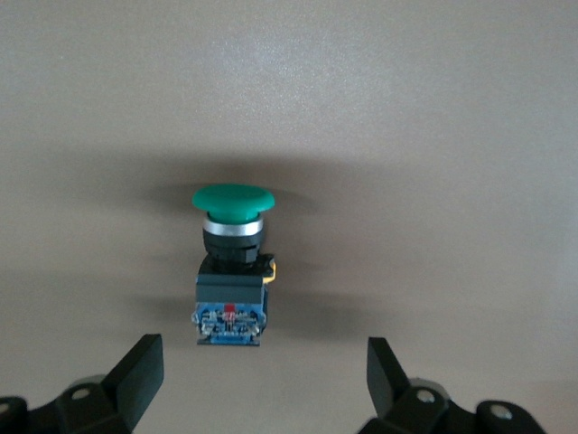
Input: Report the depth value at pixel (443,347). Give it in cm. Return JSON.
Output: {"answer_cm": 21.3}
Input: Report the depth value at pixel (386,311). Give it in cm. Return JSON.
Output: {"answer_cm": 20.6}
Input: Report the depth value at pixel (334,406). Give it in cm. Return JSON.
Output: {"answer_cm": 22.2}
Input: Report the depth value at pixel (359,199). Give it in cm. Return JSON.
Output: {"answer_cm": 18.9}
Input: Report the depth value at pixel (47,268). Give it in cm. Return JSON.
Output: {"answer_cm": 19.4}
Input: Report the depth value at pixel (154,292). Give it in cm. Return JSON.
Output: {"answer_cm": 20.0}
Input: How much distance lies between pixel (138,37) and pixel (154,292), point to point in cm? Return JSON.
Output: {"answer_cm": 13.4}
